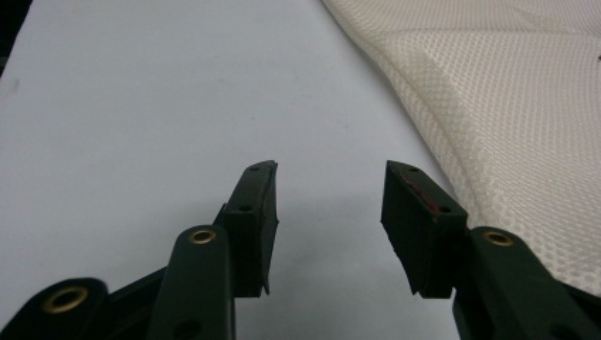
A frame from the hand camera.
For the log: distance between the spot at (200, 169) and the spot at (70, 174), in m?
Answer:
0.056 m
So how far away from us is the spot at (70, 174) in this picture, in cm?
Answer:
13.6 cm
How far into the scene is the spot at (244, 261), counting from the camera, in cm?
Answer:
7.4 cm
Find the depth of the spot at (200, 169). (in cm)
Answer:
14.5 cm
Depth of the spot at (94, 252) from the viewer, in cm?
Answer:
11.7 cm
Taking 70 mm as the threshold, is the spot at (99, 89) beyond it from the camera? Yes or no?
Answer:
yes
